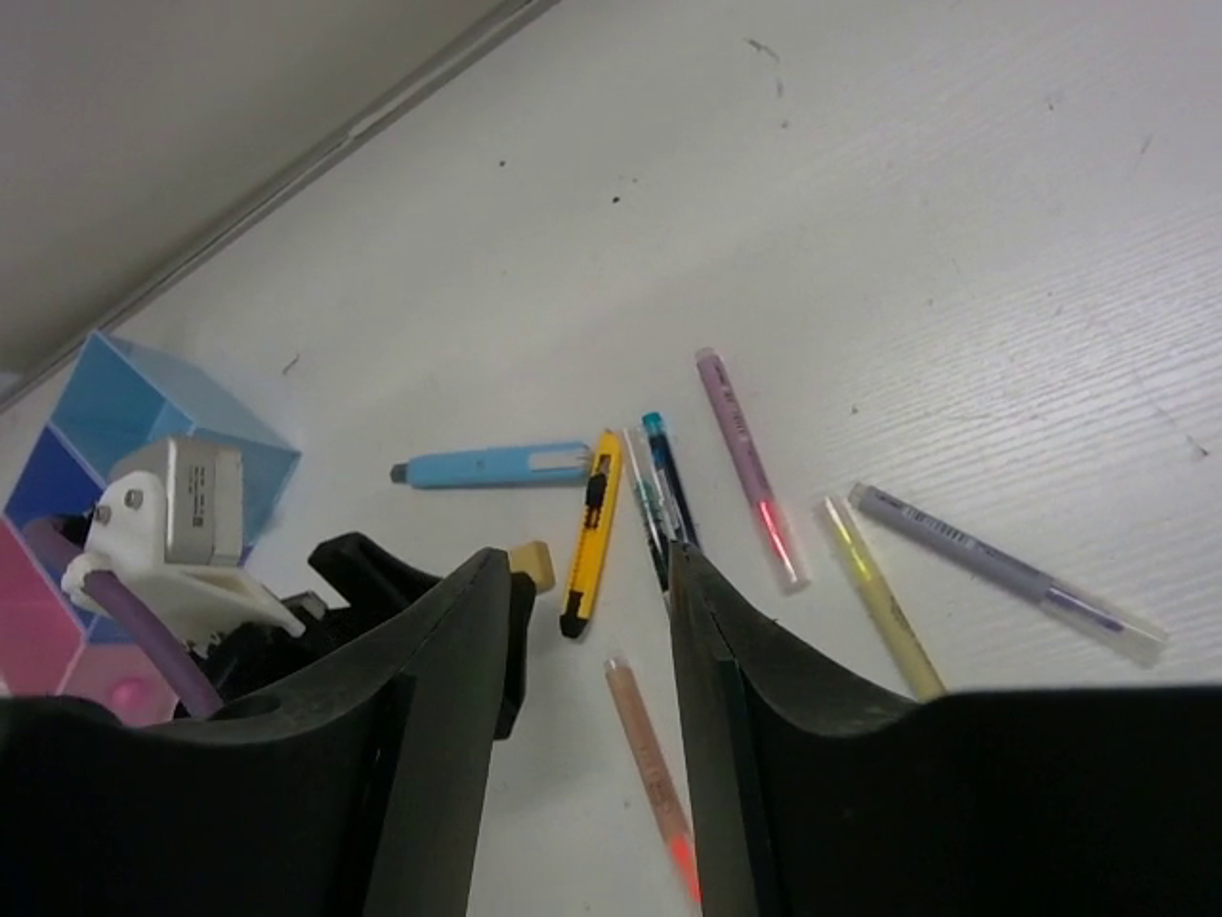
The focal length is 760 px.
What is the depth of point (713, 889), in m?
0.087
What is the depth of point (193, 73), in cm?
51.2
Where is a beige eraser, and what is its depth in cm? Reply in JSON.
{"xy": [527, 558], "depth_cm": 38.1}
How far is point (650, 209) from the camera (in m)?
0.403
